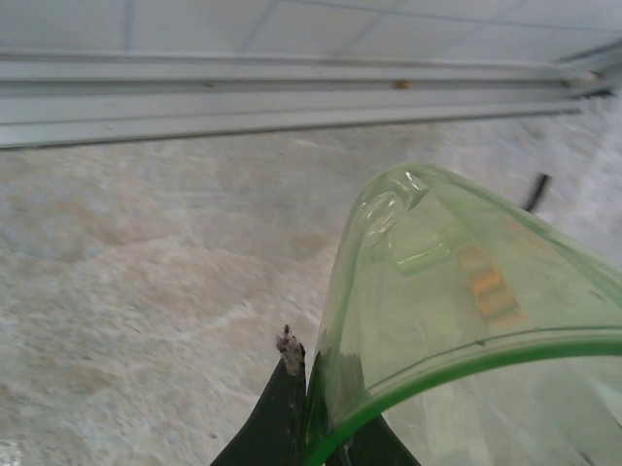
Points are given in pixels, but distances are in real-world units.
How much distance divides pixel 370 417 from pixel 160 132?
168 millimetres

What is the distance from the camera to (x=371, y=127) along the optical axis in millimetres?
237

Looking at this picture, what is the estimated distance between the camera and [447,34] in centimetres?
26.0

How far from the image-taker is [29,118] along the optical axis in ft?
0.63

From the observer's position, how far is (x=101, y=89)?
0.691 ft

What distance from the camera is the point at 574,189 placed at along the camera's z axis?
1.100 feet

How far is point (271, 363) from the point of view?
20.9 centimetres

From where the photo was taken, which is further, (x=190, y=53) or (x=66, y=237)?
(x=190, y=53)

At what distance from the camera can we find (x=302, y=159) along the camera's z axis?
0.22m

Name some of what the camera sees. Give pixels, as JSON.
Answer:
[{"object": "pale green cup", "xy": [466, 320]}]

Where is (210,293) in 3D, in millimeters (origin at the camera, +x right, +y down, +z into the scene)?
(-51, 30, 194)

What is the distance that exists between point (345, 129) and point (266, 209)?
0.230 ft

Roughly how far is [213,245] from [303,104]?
127 millimetres

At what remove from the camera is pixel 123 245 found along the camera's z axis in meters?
0.18

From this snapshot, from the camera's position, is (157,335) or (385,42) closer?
(157,335)

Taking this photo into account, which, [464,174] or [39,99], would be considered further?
[464,174]

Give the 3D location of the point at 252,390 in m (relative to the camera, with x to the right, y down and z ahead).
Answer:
(-0.031, 0.084, 0.203)

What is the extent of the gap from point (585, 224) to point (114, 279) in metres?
0.38
